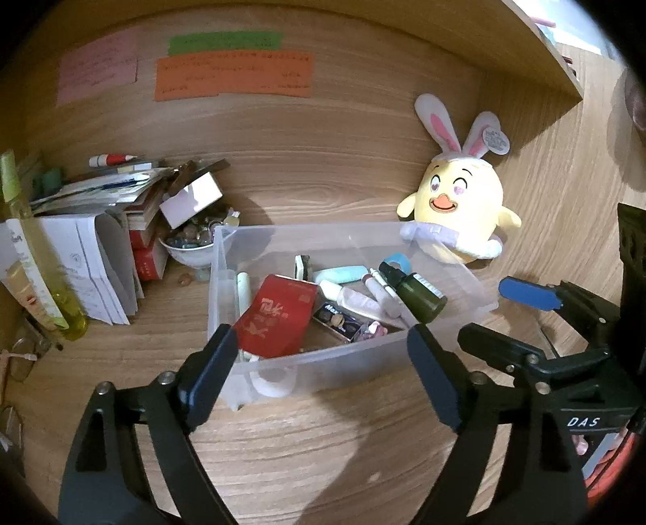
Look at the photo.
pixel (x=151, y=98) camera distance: 209 mm.
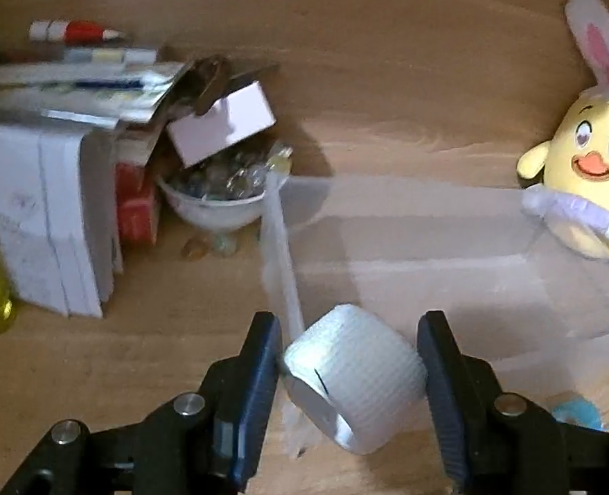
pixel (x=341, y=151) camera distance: 405 mm.
